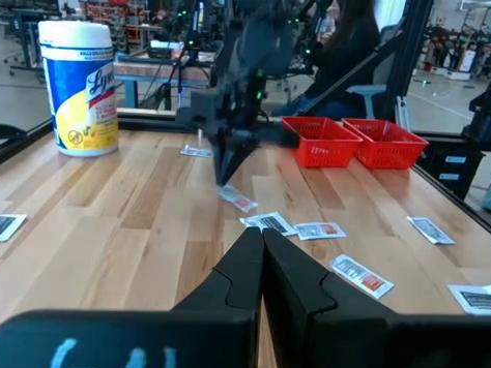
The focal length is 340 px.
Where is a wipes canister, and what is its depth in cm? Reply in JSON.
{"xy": [75, 41], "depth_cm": 50.1}
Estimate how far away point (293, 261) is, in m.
0.080
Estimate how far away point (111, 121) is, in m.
0.593
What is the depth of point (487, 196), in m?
2.678
